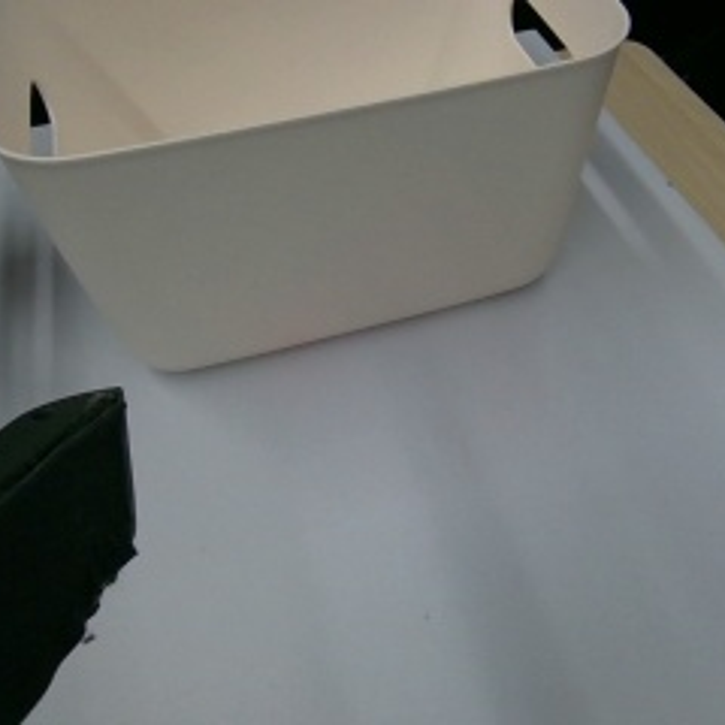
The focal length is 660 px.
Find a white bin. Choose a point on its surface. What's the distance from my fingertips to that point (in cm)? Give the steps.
Where the fingertips would meet: pixel (437, 400), depth ~ 11.2 cm
White bin: pixel (300, 185), depth ~ 26.0 cm
Ahead = object depth - fingertip depth = 26.0 - 11.2 = 14.8 cm
Right of the fingertips ~ -4.2 cm
Down from the fingertips ~ -7.6 cm
Distance = sqrt(ahead**2 + right**2 + down**2) = sqrt(14.8**2 + (-4.2)**2 + (-7.6)**2) = 17.2 cm
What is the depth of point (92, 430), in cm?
7.7
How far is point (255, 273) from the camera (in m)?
0.293
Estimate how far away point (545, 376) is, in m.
0.345
